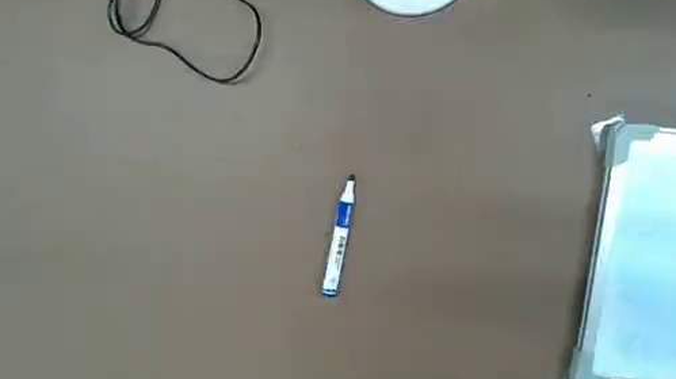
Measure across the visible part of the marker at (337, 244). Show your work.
Physical size ≈ 13.3 cm
Edges: (328, 295), (351, 175)
Size in pixels = √((351 − 328)² + (295 − 175)²) = 122 px
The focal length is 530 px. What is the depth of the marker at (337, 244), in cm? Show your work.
Distance from the camera = focal length × physical size ÷ size in pixels = 530 × 13.3 ÷ 122 = 57.8 cm
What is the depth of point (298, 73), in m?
0.561
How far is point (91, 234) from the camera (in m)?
0.593
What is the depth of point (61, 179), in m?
0.586
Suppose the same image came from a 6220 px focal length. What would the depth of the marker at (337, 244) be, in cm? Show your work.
Distance from the camera = focal length × physical size ÷ size in pixels = 6220 × 13.3 ÷ 122 = 678.1 cm
